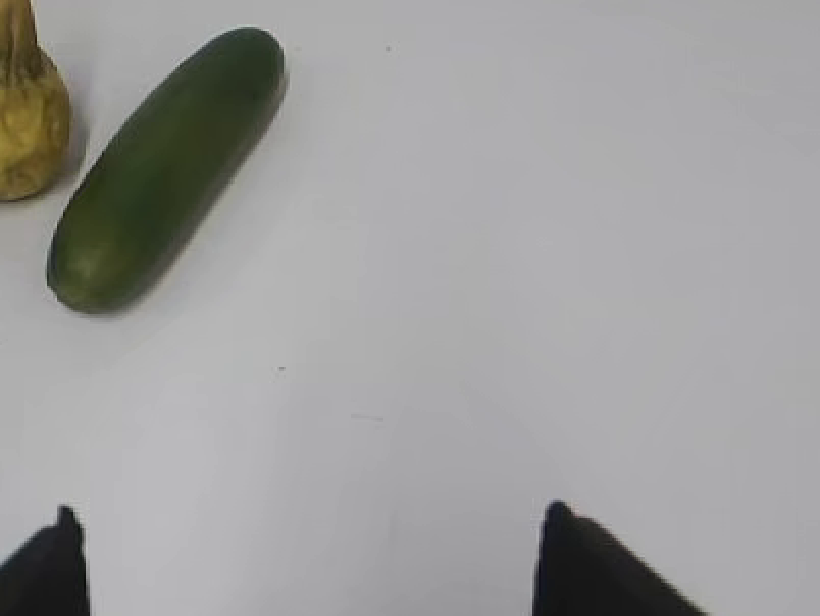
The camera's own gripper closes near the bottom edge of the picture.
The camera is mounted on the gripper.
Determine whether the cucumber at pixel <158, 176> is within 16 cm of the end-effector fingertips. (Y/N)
N
